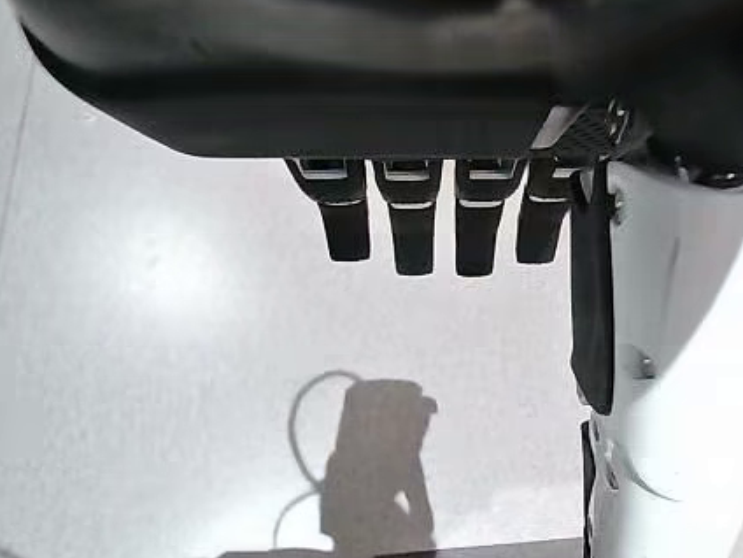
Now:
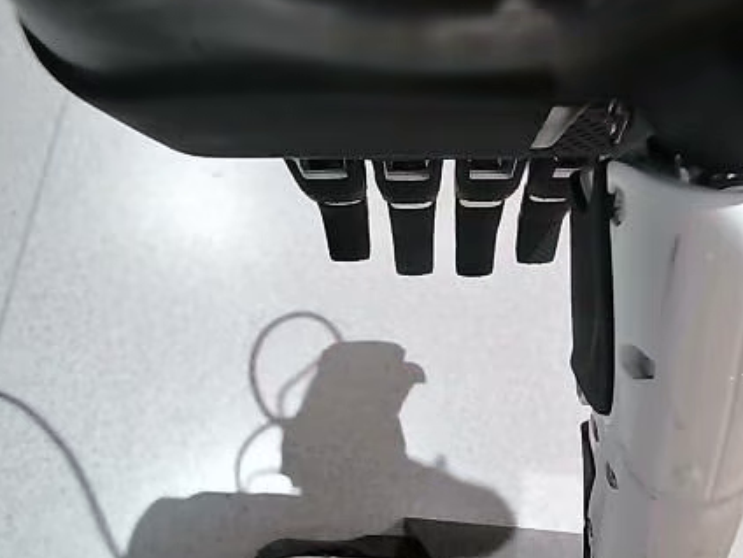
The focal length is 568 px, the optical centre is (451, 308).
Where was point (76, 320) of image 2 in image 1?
[33, 426]
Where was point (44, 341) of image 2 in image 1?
[6, 451]
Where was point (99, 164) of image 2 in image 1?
[35, 276]
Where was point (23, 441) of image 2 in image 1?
out of view
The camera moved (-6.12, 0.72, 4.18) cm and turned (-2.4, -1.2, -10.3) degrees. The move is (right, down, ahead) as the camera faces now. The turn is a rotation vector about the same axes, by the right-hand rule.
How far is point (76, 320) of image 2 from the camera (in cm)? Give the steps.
In image 1: (33, 426)
Lens distortion: small
Without the rotation = (33, 426) rotated by (2.4, 1.2, 10.3) degrees = (41, 326)
Disparity in x = 41 - 76 = -35 px
Pixels from centre = 41 - 451 = -410 px
Depth = (focal length * move right - pixels from centre * move ahead) / disparity = (568 * (-6.12) - (-410) * 4.18) / (-35) = (-3476.16 - (-1713.8)) / (-35) = -1762.36 / (-35) = 50.4 cm
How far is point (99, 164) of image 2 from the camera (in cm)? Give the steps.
In image 1: (35, 276)
Lens distortion: small
Without the rotation = (35, 276) rotated by (2.4, 1.2, 10.3) degrees = (65, 181)
Disparity in x = 65 - 99 = -34 px
Pixels from centre = 65 - 451 = -386 px
Depth = (focal length * move right - pixels from centre * move ahead) / disparity = (568 * (-6.12) - (-386) * 4.18) / (-34) = (-3476.16 - (-1613.48)) / (-34) = -1862.68 / (-34) = 54.8 cm
